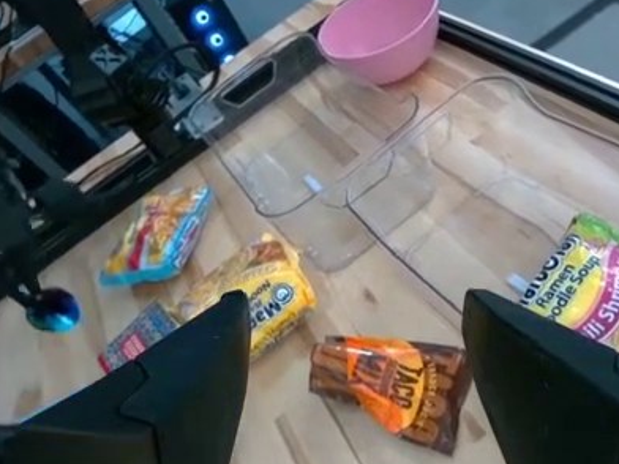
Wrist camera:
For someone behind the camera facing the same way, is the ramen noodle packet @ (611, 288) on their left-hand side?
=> No.
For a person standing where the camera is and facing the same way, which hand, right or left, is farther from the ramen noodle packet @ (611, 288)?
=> Left.
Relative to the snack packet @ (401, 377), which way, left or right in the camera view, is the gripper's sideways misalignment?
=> Left.
